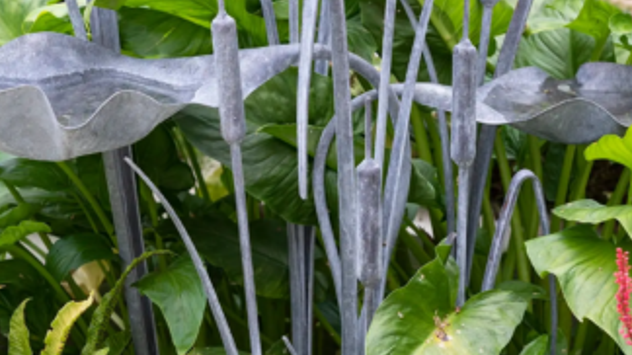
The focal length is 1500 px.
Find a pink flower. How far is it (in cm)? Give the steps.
Location: (625, 297)
Endpoints: (619, 248), (631, 346)
Apparent size = √((631 − 619)² + (346 − 248)²) = 99 px
Real size ≈ 9.8 cm
Depth = focal length × real size ÷ apparent size = 1500 × 9.8 ÷ 99 = 148.5 cm
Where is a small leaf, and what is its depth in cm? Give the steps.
Location: (178, 301)
Endpoints: (168, 268), (190, 348)
Apparent size = √((190 − 168)² + (348 − 268)²) = 83 px
Real size ≈ 9.8 cm
Depth = focal length × real size ÷ apparent size = 1500 × 9.8 ÷ 83 = 177.1 cm
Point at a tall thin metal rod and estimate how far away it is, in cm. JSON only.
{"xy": [521, 24], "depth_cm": 174.6}
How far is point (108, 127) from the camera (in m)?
1.54
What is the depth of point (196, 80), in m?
1.66
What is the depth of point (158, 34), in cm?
191.7
